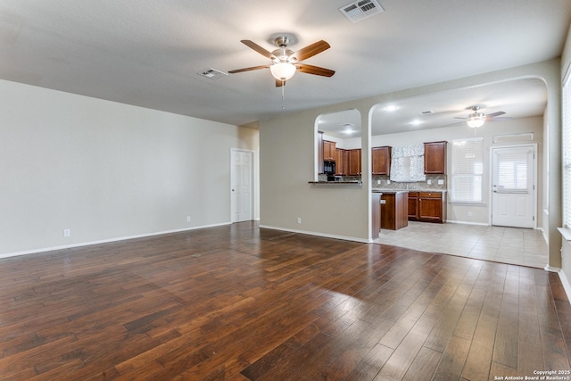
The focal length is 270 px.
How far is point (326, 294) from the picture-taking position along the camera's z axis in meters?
2.82

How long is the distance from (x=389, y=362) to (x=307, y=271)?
185 centimetres

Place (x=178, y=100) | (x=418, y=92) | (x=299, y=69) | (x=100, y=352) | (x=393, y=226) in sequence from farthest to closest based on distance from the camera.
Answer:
(x=393, y=226)
(x=178, y=100)
(x=418, y=92)
(x=299, y=69)
(x=100, y=352)

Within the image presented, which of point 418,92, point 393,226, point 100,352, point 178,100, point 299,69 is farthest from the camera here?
point 393,226

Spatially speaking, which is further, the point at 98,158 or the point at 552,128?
the point at 98,158

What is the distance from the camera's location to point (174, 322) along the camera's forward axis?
7.44 ft

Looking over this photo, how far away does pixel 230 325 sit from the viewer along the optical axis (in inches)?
87.3

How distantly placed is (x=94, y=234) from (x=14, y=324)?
3.28 m

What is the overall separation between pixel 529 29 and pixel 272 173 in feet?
16.7

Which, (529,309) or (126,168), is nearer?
(529,309)

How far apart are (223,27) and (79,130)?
12.8ft

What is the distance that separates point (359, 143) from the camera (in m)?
9.99

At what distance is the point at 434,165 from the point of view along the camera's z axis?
26.0 ft

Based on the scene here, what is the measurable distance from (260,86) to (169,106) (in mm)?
2430

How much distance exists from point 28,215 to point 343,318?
529 cm

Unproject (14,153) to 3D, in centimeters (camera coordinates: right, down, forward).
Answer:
(-438, -61, 438)

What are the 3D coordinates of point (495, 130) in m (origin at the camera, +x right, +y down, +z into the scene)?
(5.58, -1.59, 7.18)

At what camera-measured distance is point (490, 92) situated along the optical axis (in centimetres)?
488

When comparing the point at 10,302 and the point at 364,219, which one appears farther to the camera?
the point at 364,219

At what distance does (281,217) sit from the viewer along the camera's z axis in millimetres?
6676

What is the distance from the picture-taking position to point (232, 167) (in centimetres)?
779

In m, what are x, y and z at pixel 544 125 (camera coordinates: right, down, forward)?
(5.91, -1.49, 6.17)

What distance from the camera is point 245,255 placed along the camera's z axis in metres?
4.34
